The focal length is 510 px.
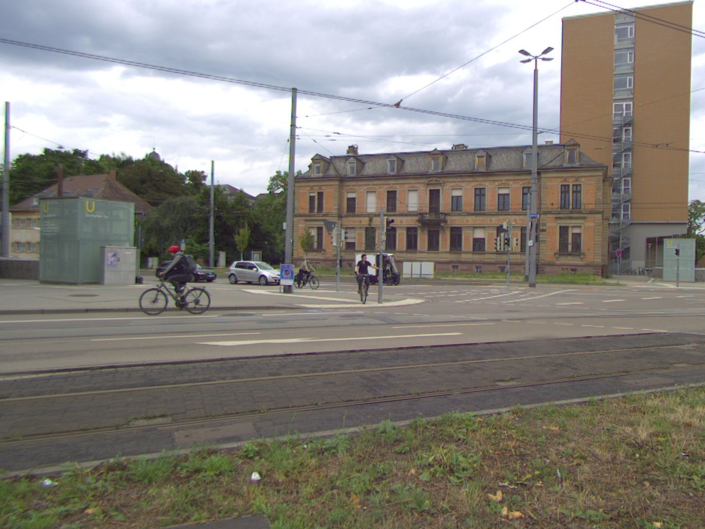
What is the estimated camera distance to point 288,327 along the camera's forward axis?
10952mm

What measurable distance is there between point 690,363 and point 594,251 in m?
45.9

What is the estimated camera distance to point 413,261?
4759 cm

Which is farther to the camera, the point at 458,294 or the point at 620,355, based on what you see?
the point at 458,294

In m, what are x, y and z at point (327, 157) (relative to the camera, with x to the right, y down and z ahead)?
(-3.00, -12.81, 64.37)

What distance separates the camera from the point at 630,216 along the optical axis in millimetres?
71458

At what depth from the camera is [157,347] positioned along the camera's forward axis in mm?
8462

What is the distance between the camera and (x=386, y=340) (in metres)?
8.91

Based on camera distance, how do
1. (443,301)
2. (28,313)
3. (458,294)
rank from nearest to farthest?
(28,313), (443,301), (458,294)

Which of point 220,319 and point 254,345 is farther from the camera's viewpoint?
point 220,319

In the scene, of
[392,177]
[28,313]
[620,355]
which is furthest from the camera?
[392,177]

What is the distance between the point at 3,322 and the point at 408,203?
4934cm

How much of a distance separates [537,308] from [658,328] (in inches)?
205

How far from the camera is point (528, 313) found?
46.4 feet

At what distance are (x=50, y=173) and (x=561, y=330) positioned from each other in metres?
91.6

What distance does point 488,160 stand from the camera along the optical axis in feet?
181

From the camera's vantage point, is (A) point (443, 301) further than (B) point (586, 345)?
Yes

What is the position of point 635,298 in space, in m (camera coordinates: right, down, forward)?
(11.45, 1.34, 19.54)

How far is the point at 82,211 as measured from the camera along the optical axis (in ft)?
86.2

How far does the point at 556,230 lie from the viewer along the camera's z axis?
50.6 m

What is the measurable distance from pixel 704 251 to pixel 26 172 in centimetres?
10459

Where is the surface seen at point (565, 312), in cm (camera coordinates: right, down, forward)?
(625, 135, 1438)

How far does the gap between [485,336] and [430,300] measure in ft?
30.7
